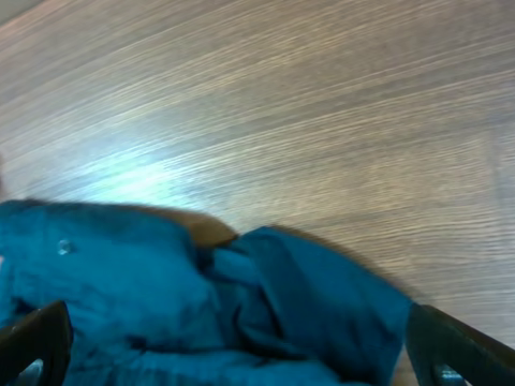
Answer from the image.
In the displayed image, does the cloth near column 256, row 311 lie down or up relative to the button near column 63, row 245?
down
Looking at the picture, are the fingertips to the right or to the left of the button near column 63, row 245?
right
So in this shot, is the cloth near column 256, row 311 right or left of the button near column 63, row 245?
right
